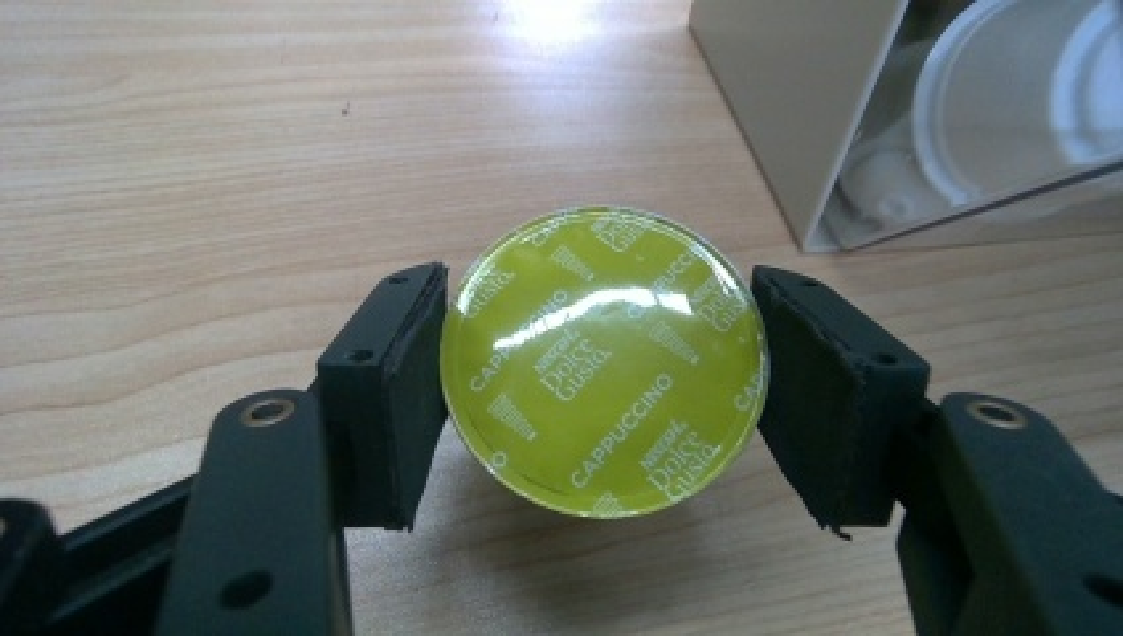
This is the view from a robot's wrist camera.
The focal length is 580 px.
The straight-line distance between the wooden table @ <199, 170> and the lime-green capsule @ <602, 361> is 15.8 centimeters.
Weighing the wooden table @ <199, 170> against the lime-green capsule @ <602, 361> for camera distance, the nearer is the lime-green capsule.
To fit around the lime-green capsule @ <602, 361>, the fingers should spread 4.8 centimeters.
